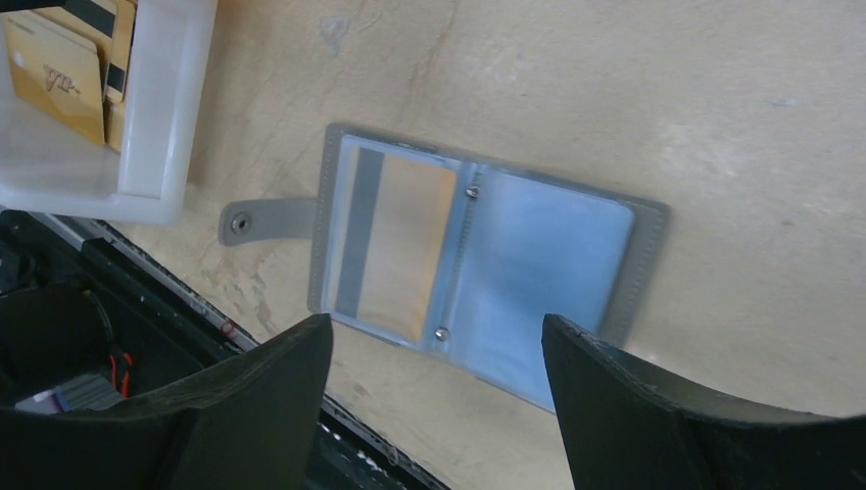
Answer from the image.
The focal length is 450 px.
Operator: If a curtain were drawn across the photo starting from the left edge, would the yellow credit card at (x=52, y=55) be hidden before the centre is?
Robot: yes
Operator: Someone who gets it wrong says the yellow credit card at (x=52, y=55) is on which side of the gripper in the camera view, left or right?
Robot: right
